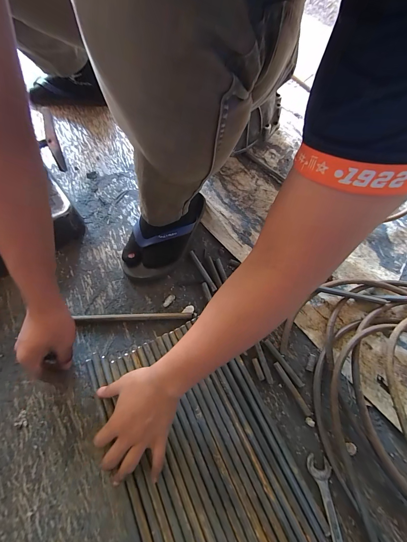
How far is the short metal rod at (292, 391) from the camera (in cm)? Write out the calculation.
Endpoints: (274, 362), (310, 417)
Real size ≈ 10.9 cm
Apparent size = √((310 − 274)² + (417 − 362)²) = 66 px
Focal length ≈ 240 px
Depth = focal length × real size ÷ apparent size = 240 × 10.9 ÷ 66 = 39.6 cm
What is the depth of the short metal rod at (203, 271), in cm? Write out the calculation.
Endpoints: (190, 252), (215, 291)
Real size ≈ 9.5 cm
Apparent size = √((215 − 190)² + (291 − 252)²) = 46 px
Depth = focal length × real size ÷ apparent size = 240 × 9.5 ÷ 46 = 49.6 cm
